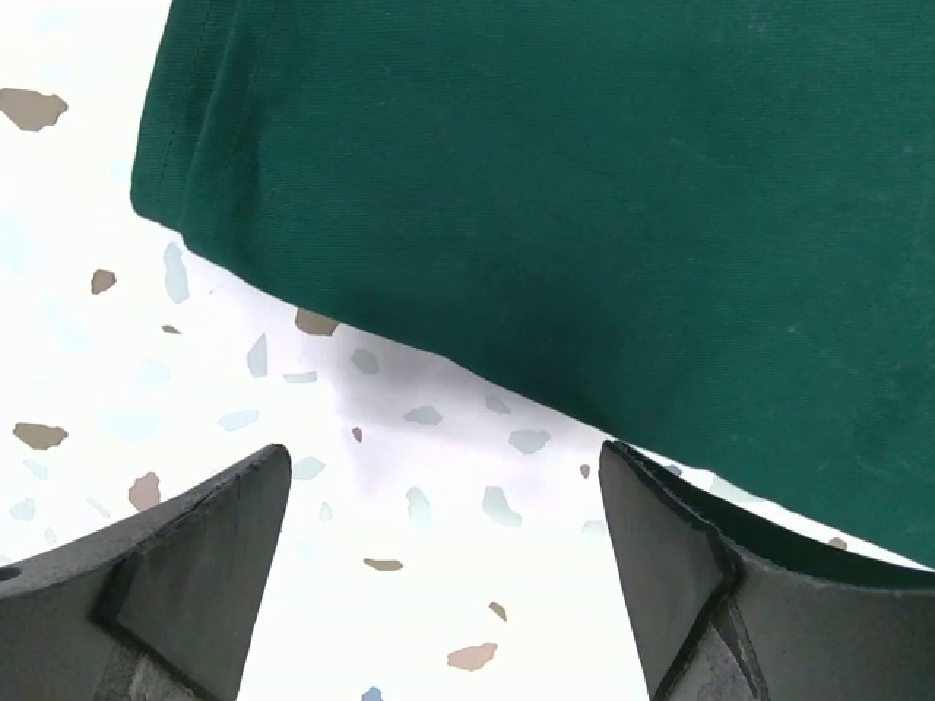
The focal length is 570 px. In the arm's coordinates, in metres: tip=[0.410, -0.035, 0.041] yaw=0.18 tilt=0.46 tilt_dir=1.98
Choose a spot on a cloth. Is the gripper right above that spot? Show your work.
Cloth: pixel (585, 174)
Spot straight below the gripper: (458, 402)
Gap right in the image: about 0.033 m
Gap up in the image: about 0.067 m
Image right, in the arm's axes = (cos(yaw), sin(yaw)) = (cos(0.18), sin(0.18)) = (0.984, 0.179)
Image up, in the arm's axes = (-sin(yaw), cos(yaw)) = (-0.179, 0.984)
Move = gap right * image right + gap up * image up = 0.033 * (0.984, 0.179) + 0.067 * (-0.179, 0.984) = (0.020, 0.072) m
Target = tip + move = (0.410, -0.035) + (0.020, 0.072) = (0.430, 0.037) m
Length of the move = sqrt(0.020^2 + 0.072^2) = 0.075 m
Lined up (within 0.02 m)? 0.075 >= 0.02, so no
